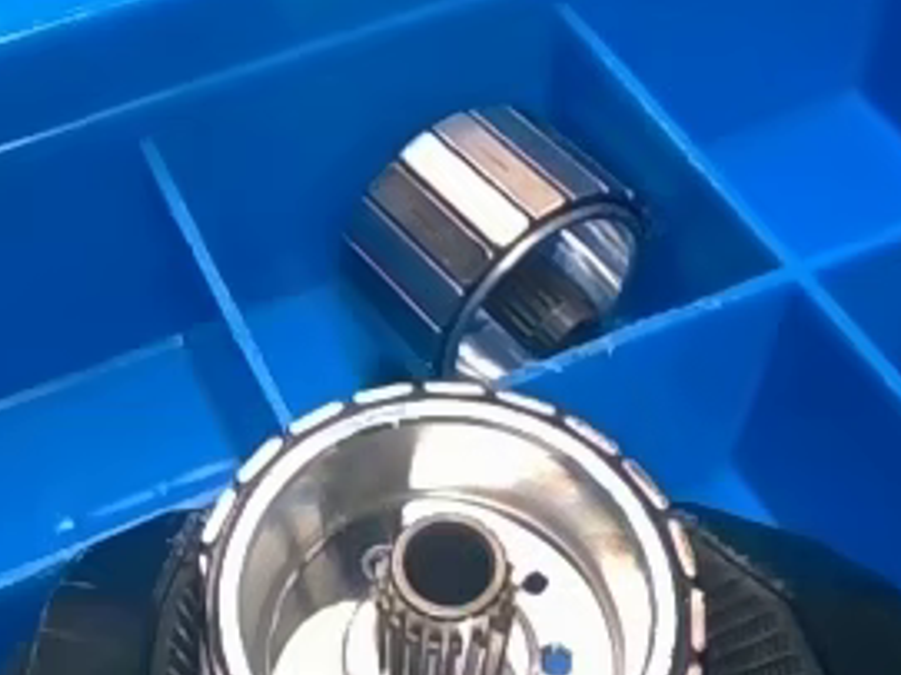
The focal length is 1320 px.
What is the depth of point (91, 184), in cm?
15.2
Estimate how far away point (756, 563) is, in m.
0.084
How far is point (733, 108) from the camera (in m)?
0.188
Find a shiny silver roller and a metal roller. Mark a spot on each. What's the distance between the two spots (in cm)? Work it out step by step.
Shiny silver roller: pixel (493, 237), depth ≈ 14.5 cm
Metal roller: pixel (450, 593), depth ≈ 8.8 cm
Difference across the image ≈ 3.3 cm
Depth difference = 14.5 − 8.8 = 5.7 cm
Straight-line distance = √(difference across the image² + depth difference²) = √(3.3² + 5.7²) = 6.6 cm
